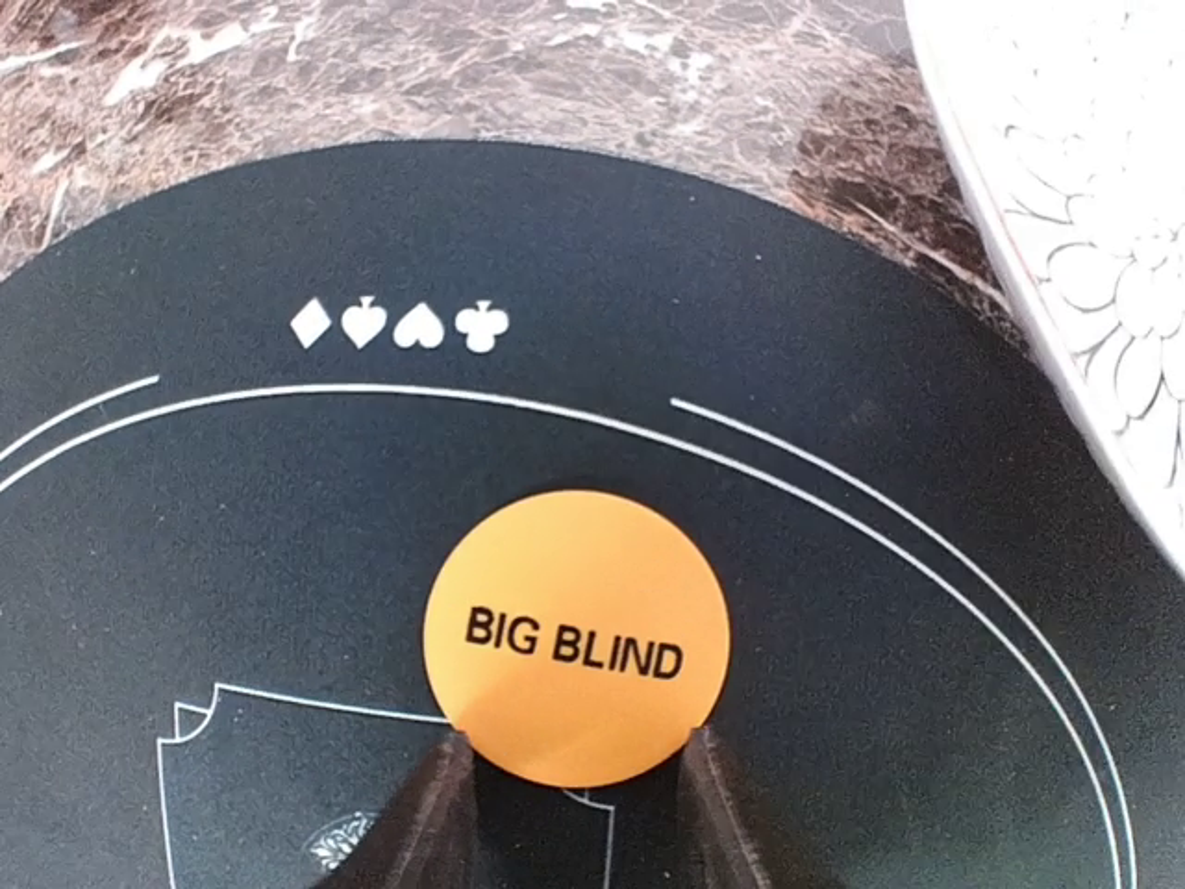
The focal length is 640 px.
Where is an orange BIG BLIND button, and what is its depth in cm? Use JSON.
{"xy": [578, 619], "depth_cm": 10.0}
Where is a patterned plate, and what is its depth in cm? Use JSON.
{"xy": [1056, 93], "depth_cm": 11.9}
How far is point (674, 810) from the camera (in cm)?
9.6
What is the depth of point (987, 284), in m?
0.116
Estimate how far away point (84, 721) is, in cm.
9.5
